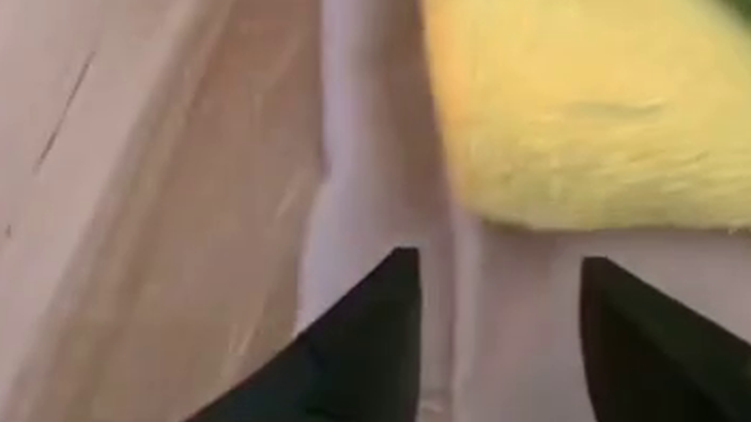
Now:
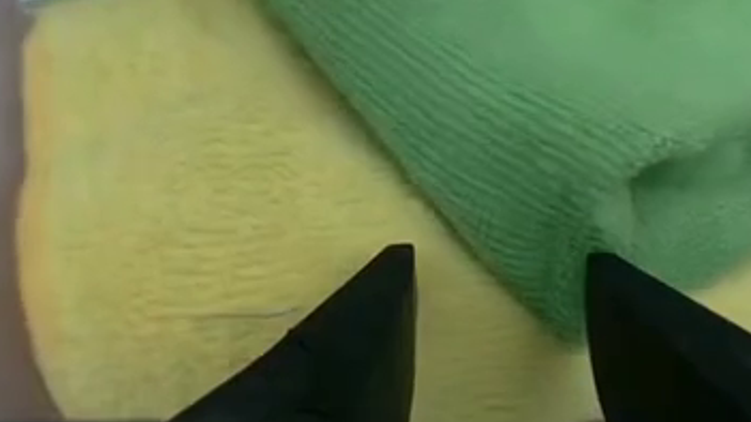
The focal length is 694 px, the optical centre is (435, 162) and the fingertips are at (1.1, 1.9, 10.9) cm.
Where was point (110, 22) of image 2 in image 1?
out of view
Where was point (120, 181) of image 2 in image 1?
out of view
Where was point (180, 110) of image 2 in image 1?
out of view
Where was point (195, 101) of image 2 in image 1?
out of view
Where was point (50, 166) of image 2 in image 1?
out of view
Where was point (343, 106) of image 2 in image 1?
out of view
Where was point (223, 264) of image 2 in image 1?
[601, 66]
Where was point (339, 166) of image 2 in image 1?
out of view
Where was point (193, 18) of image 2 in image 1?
out of view
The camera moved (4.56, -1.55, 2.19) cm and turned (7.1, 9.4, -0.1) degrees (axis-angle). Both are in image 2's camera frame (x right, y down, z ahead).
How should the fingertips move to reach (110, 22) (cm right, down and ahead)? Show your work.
Same point in image 1: out of view, so can't triangulate
Depth ≈ 13.1 cm
Right of the camera = (x − centre x) × depth ÷ focal length = (110 − 435) × 13.1 ÷ 694 = -6.1 cm
Down from the camera = (y − centre y) × depth ÷ focal length = (22 − 162) × 13.1 ÷ 694 = -2.6 cm
From the fingertips = (right, down, depth) − fingertips = (-6.1, -2.6, 13.1) − (1.1, 1.9, 10.9) = (-7.2, -4.5, 2.2) cm
If I closed now, would that point be between the fingertips? no
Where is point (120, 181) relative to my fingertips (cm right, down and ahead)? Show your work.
Same point in image 1: out of view, so can't triangulate
Depth ≈ 12.1 cm
Right of the camera = (x − centre x) × depth ÷ focal length = (120 − 435) × 12.1 ÷ 694 = -5.5 cm
Down from the camera = (y − centre y) × depth ÷ focal length = (181 − 162) × 12.1 ÷ 694 = 0.3 cm
From the fingertips = (right, down, depth) − fingertips = (-5.5, 0.3, 12.1) − (1.1, 1.9, 10.9) = (-6.6, -1.6, 1.2) cm
If I closed now, would that point be between the fingertips? no
